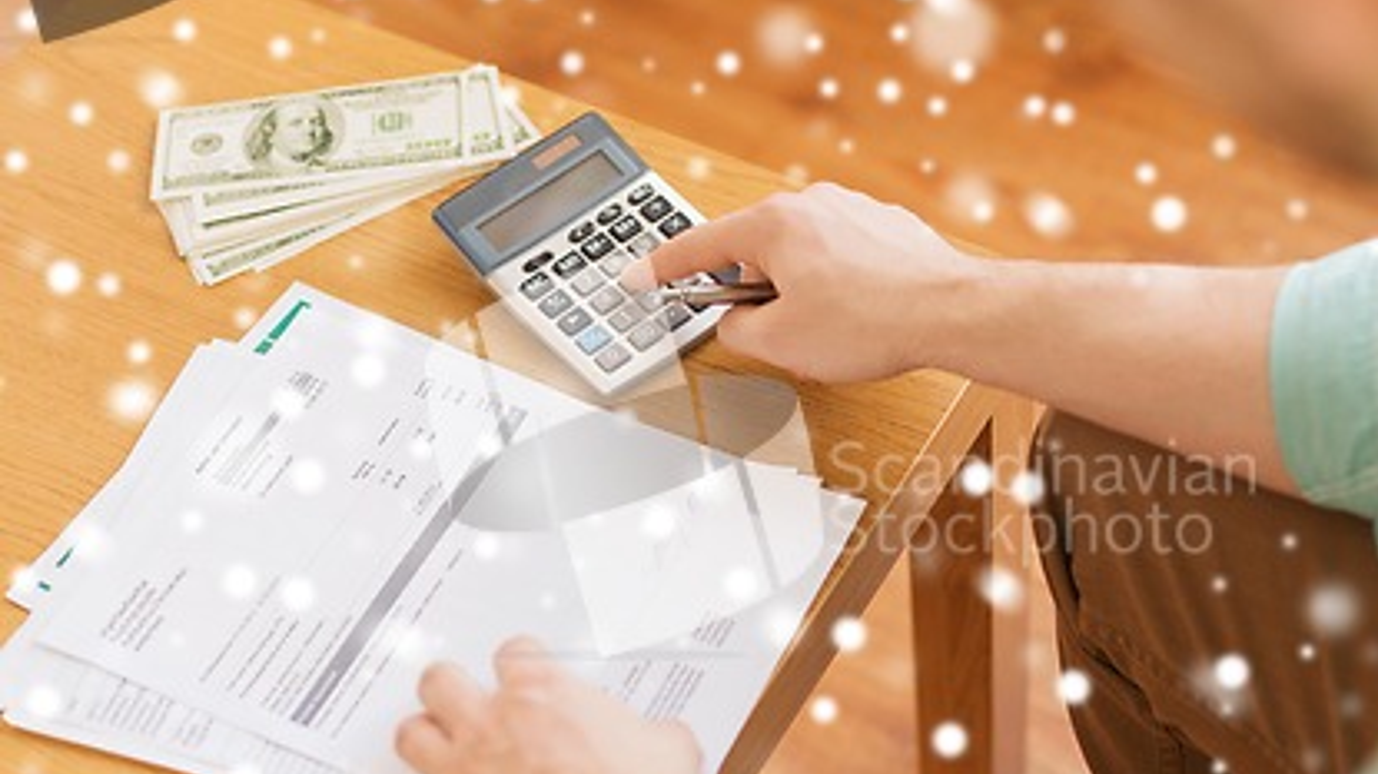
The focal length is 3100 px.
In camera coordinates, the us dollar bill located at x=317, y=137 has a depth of 1.36 metres.
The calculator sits 1.31 metres from the camera.
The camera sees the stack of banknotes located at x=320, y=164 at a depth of 1.35 metres.
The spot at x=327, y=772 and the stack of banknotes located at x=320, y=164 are 0.31 metres apart.
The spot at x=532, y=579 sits 1.22 metres from the camera.
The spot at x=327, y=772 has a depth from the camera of 1.17 metres.
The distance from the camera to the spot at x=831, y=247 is 1.26 metres.
